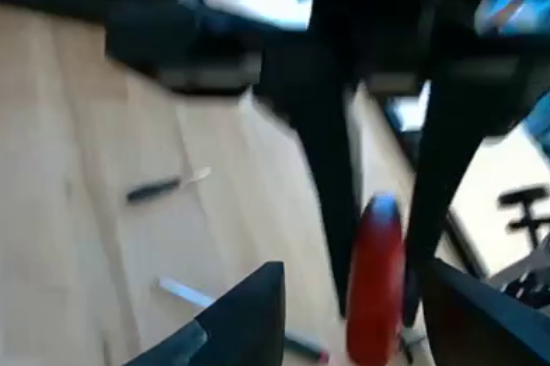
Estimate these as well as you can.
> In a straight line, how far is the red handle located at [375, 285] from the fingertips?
1.0 cm
